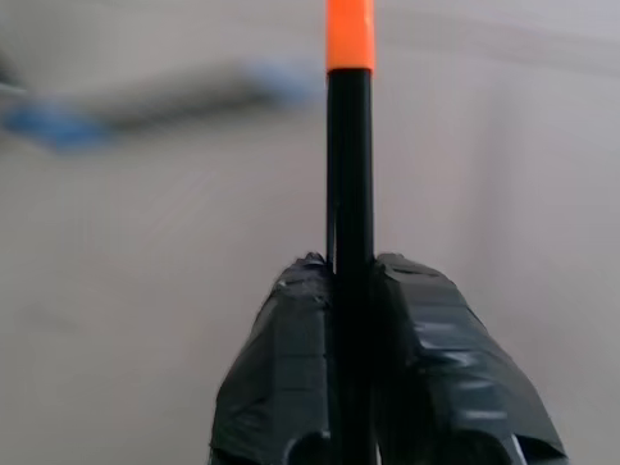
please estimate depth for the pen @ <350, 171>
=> Around 9.4 cm
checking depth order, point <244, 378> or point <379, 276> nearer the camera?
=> Point <244, 378>
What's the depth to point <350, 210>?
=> Around 9.3 cm
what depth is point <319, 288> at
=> Around 8.0 cm
